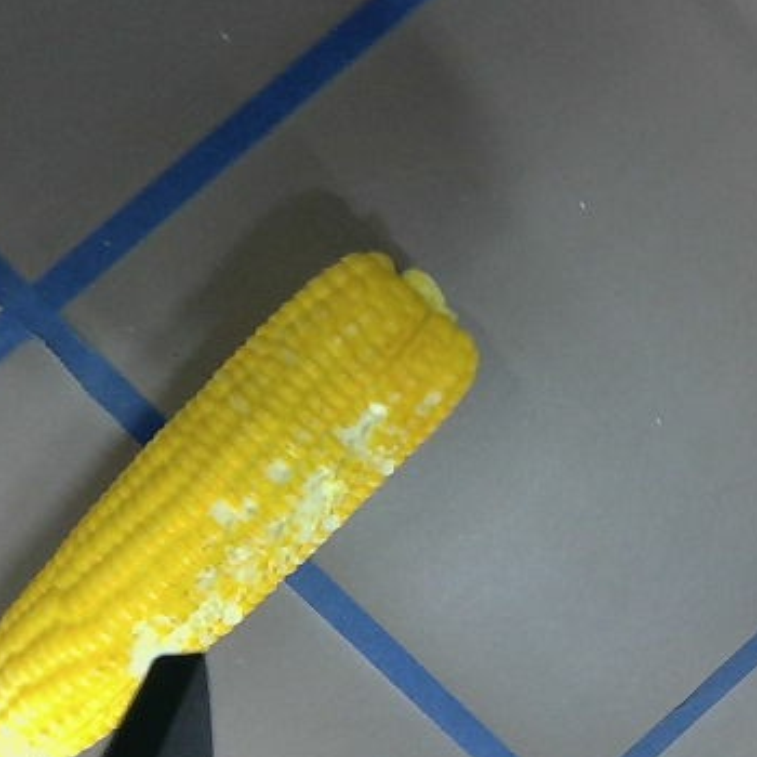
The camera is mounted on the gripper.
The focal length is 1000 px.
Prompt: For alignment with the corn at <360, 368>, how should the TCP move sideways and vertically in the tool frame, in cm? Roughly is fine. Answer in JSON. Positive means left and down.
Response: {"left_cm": 3, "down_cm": -3}

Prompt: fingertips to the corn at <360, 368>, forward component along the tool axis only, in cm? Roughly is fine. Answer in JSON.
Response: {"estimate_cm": 9}

